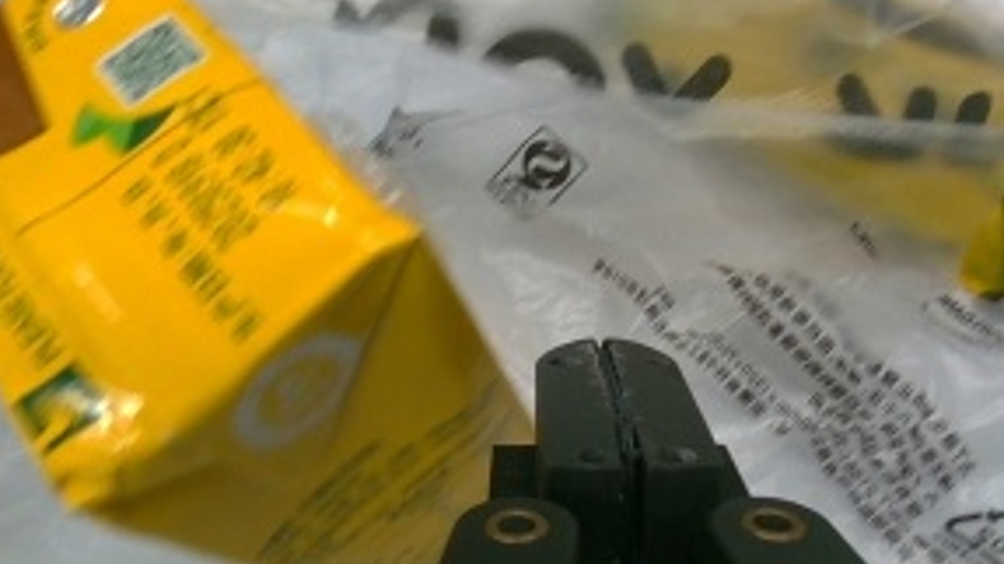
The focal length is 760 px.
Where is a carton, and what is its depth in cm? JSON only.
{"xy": [145, 296], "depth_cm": 7.0}
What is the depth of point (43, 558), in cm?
18.0
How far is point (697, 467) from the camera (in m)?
0.08
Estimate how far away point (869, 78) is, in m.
0.19
